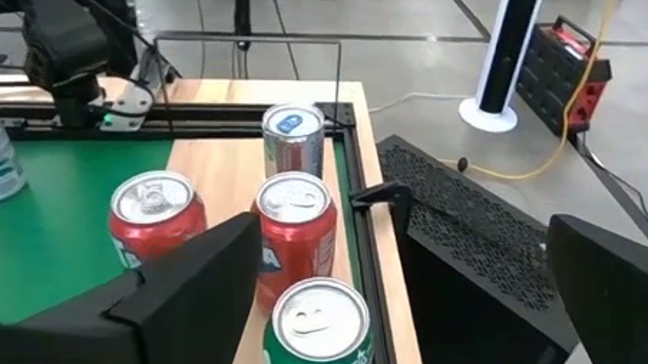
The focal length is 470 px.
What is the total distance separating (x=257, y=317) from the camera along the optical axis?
40.7 cm

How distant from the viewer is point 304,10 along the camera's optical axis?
10.905 ft

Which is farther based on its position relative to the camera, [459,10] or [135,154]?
[459,10]

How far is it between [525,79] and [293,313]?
2515 mm

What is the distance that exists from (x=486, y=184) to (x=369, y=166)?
147.6 cm

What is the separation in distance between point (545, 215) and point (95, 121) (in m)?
1.685

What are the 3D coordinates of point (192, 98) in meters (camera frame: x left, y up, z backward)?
(0.206, 0.134, -0.746)

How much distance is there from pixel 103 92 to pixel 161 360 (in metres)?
0.703

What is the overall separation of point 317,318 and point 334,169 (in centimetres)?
30.9

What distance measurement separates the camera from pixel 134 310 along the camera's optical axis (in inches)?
2.52

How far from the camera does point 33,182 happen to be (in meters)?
0.589

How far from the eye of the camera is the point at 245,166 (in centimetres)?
55.5

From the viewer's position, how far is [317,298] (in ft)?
0.906

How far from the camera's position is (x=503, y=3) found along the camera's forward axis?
6.342ft

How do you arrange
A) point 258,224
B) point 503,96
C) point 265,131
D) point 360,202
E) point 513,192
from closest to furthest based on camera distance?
point 258,224 < point 265,131 < point 360,202 < point 513,192 < point 503,96

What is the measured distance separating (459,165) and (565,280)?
200.6 cm

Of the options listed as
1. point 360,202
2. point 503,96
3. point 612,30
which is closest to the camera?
point 360,202

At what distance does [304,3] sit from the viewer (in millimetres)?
3419

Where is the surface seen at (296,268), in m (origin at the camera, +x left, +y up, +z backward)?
(0.019, -0.063, -0.345)

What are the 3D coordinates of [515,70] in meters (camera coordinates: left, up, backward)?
(-0.922, 0.534, -2.122)

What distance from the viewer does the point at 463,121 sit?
7.597 feet

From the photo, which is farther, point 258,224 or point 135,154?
point 135,154
